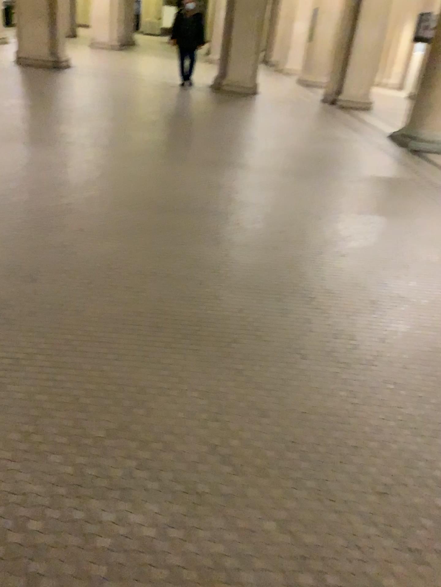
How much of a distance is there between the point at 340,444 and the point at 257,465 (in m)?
0.34

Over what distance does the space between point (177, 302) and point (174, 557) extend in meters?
1.34

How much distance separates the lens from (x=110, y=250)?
2.92m

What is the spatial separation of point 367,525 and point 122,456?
31.2 inches

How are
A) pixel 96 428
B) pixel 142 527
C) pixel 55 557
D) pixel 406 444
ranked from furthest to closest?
pixel 406 444, pixel 96 428, pixel 142 527, pixel 55 557

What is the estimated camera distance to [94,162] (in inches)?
174

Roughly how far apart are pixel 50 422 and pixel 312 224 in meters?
2.61

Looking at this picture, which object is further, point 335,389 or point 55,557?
point 335,389

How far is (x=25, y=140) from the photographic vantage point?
4855 millimetres

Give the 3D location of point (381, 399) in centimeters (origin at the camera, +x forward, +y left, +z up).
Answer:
(202, -67, -46)

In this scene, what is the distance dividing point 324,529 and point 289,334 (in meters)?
1.03

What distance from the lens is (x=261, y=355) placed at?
218 centimetres

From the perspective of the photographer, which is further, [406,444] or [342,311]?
[342,311]

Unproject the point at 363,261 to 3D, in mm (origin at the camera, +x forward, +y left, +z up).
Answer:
(3248, -954, 172)

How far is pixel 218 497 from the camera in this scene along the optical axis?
149 cm

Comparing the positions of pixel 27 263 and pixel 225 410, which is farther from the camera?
pixel 27 263

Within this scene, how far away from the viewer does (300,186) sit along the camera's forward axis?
459cm

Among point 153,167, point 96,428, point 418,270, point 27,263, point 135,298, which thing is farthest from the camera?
point 153,167

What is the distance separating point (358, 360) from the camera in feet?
7.36

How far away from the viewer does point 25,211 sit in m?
3.27

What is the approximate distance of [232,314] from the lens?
2.45 metres

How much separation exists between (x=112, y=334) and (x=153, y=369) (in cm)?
29

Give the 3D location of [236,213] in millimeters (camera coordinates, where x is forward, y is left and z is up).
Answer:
(3729, -129, 566)
